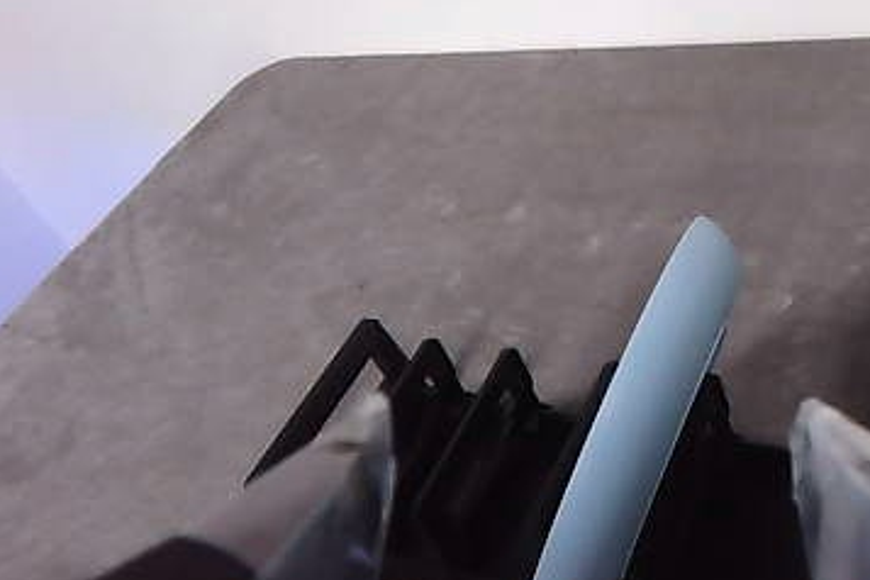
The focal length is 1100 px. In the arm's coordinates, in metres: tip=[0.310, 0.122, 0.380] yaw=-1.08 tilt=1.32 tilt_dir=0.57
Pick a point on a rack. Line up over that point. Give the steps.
Rack: pixel (459, 473)
Spot straight below the gripper: below the picture
Error right in the picture ≈ -0.155 m
Error up in the picture ≈ 0.277 m
Picture right, in the arm's axes = (cos(yaw), sin(yaw)) = (cos(-1.08), sin(-1.08)) = (0.471, -0.882)
Picture up, in the arm's axes = (-sin(yaw), cos(yaw)) = (0.882, 0.471)
Move = error right × picture right + error up × picture up = -0.155 × (0.471, -0.882) + 0.277 × (0.882, 0.471) = (0.171, 0.267) m
Target = tip + move = (0.310, 0.122) + (0.171, 0.267) = (0.481, 0.389) m
Length of the move = √(0.171² + 0.267²) = 0.317 m
Lined up before moving (within 0.02 m)? 0.317 ≥ 0.02, so no
